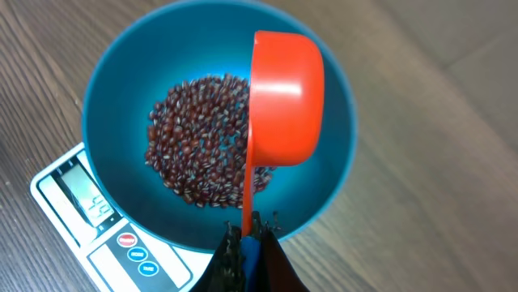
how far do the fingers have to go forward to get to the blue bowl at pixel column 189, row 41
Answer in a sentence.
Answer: Along the gripper's pointing direction, the blue bowl at pixel column 189, row 41 lies ahead of the fingertips by 14.6 centimeters.
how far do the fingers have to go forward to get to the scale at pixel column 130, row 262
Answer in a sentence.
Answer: Along the gripper's pointing direction, the scale at pixel column 130, row 262 lies ahead of the fingertips by 7.8 centimeters.
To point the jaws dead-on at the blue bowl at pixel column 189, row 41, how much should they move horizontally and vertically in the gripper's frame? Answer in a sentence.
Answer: Aligning the claw with the blue bowl at pixel column 189, row 41 in the gripper's own frame takes 5.3 centimeters to the left and 5.9 centimeters up.
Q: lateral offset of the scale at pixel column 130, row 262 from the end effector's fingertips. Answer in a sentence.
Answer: Lining my fingers up with the scale at pixel column 130, row 262 takes a sideways move of 10.1 centimeters to the left.
